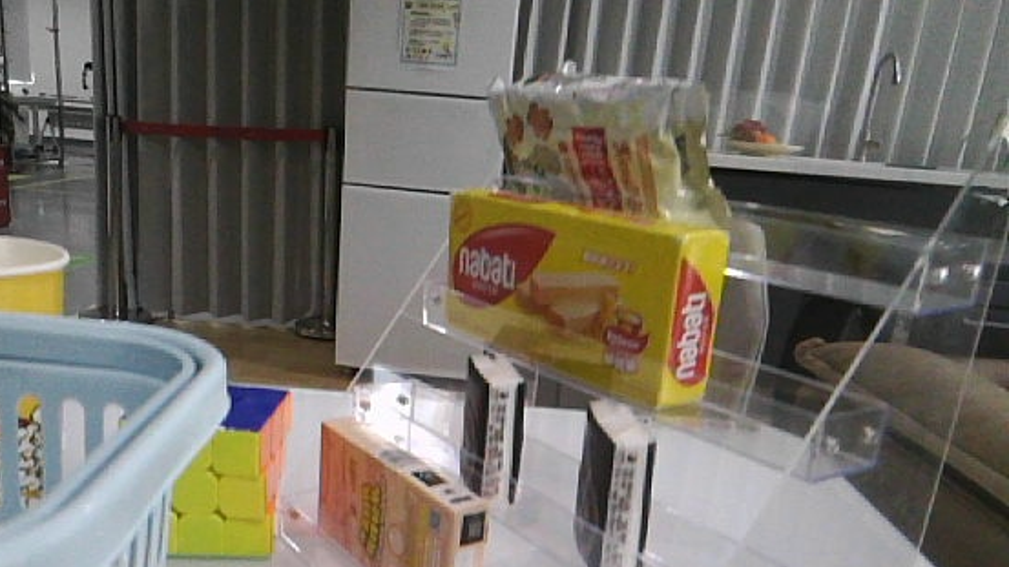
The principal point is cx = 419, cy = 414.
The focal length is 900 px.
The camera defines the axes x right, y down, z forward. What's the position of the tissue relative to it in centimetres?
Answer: [4.1, 0.7, 49.9]
